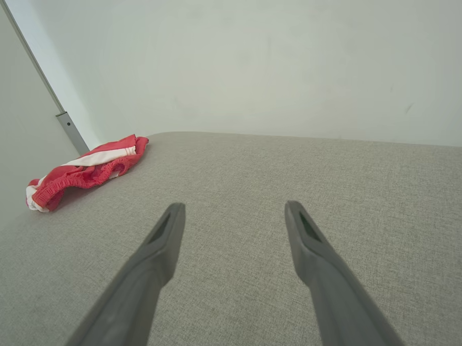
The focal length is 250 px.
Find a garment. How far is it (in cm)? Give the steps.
Pixel: (85, 170)
Edge pixels: (26, 203), (148, 141)
Apparent size = √((148 − 26)² + (203 − 141)²) = 137 px
Actual size ≈ 22.8 cm
Depth = focal length × actual size ÷ apparent size = 250 × 22.8 ÷ 137 = 41.6 cm
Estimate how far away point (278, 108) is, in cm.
57.5
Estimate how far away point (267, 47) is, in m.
0.513
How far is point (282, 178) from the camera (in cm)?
30.4
